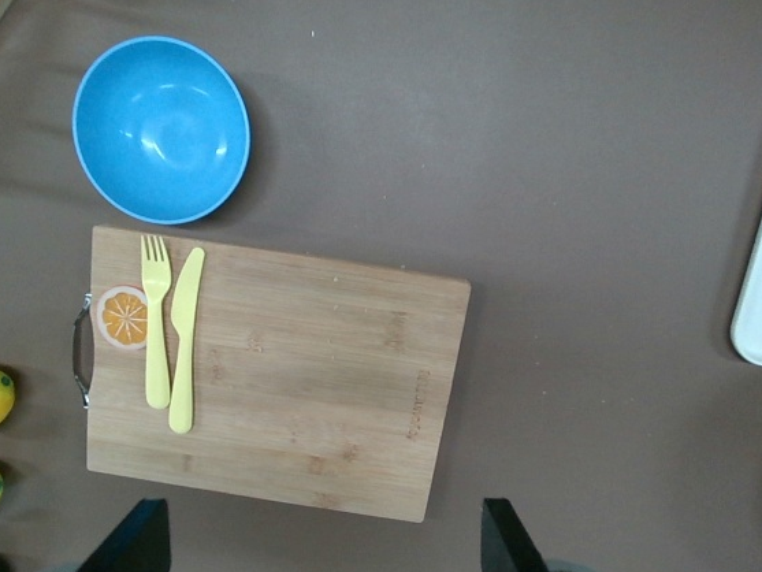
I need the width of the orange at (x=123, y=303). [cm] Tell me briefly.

4.5cm wide.

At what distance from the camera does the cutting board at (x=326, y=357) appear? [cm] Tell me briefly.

The camera is 47.2cm from the cutting board at (x=326, y=357).

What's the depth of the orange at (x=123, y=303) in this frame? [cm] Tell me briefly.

The orange at (x=123, y=303) sits about 46.4cm away.

